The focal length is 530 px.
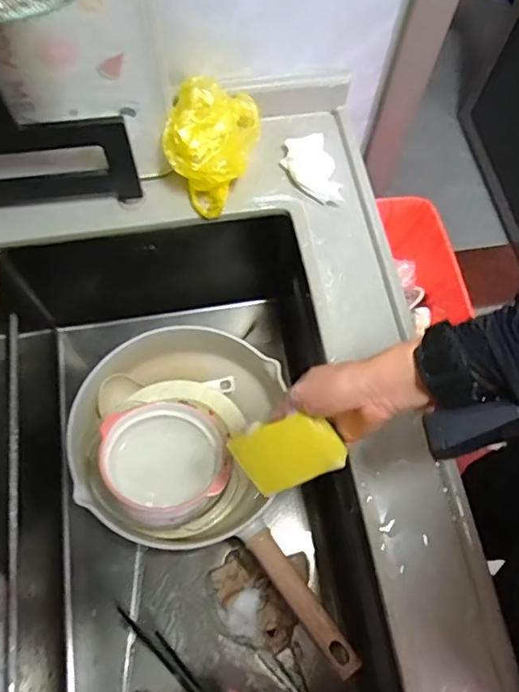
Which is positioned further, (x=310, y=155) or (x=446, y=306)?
(x=446, y=306)

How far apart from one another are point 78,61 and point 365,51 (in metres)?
0.343

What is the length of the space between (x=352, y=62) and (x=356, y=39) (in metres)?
0.030

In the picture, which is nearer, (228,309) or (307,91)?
(307,91)

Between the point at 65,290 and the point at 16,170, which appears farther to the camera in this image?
the point at 65,290

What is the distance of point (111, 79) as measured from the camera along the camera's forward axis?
55.7 centimetres

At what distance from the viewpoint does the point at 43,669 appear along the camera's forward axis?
599 mm

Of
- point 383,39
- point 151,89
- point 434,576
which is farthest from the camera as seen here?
point 383,39

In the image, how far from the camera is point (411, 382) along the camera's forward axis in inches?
16.81

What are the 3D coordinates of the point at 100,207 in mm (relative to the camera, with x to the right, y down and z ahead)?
(-192, -168, 648)

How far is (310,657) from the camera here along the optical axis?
2.186 feet

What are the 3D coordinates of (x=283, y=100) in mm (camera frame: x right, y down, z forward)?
(31, -320, 696)

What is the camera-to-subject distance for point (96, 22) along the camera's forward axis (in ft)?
1.665

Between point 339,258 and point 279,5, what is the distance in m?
0.293

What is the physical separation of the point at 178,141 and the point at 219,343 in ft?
0.898

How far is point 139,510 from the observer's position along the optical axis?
62.0cm

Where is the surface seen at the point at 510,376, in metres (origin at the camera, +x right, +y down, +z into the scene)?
(0.179, 0.022, 0.382)

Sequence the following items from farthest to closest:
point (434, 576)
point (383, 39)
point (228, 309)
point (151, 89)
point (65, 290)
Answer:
1. point (228, 309)
2. point (65, 290)
3. point (383, 39)
4. point (151, 89)
5. point (434, 576)

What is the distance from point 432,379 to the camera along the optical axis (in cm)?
40.9

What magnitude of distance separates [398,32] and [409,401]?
473 millimetres

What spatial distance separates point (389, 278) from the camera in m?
0.608

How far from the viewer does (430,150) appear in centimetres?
170.2

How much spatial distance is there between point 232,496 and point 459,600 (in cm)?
27.4
